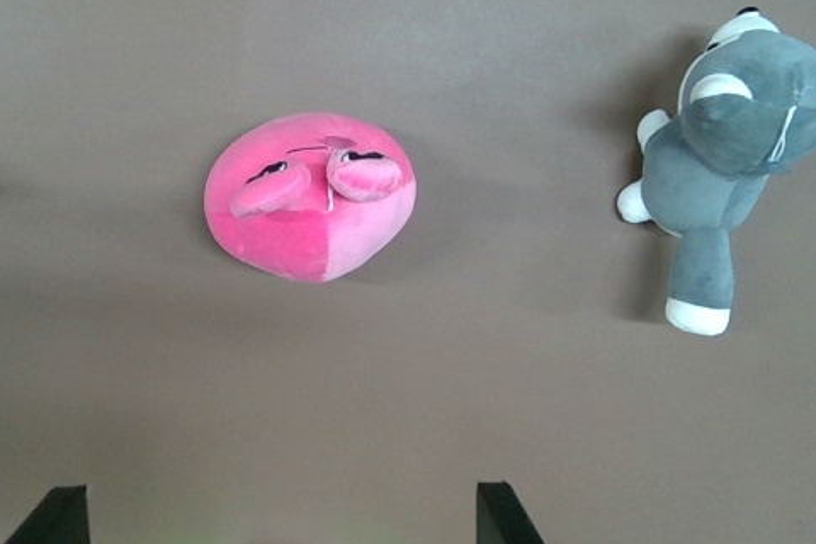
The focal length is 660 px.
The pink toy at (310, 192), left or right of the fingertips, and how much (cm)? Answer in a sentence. In the left-right direction, the pink toy at (310, 192) is displaced from the claw by 0.1cm to the right.
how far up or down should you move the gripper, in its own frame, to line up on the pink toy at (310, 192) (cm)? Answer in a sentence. According to the wrist camera, the pink toy at (310, 192) sits relative to the claw's center line at 6.6cm up.
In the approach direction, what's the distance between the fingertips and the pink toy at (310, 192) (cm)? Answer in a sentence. Looking down the gripper's axis, the fingertips are behind the pink toy at (310, 192) by 36.6cm.
